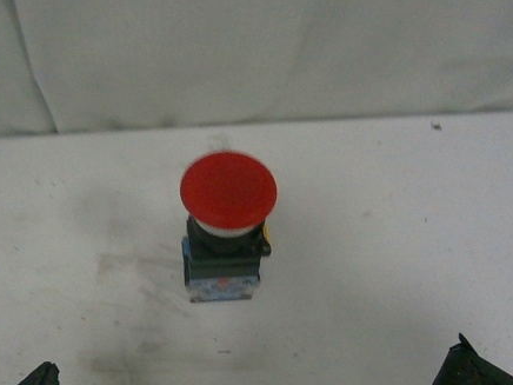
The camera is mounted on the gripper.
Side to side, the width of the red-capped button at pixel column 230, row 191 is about 3.7 centimeters.
